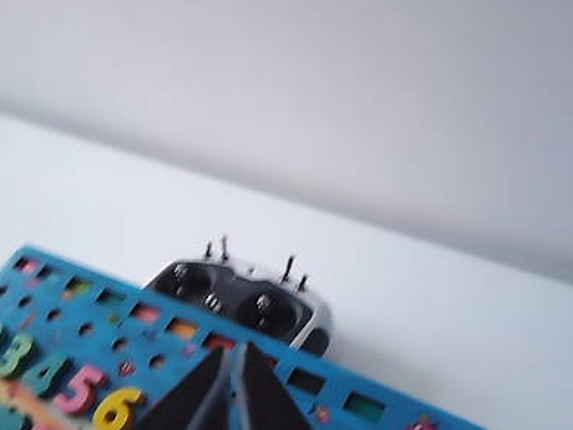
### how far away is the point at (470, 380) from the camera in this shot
approximately 54.2 cm

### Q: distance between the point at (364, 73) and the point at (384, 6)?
approximately 7.0 cm

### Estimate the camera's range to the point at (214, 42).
approximately 74.7 cm

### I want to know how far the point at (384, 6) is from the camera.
approximately 61.8 cm

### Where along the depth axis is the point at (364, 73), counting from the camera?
approximately 66.6 cm

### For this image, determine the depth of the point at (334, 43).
approximately 66.6 cm

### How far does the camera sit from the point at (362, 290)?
approximately 65.1 cm

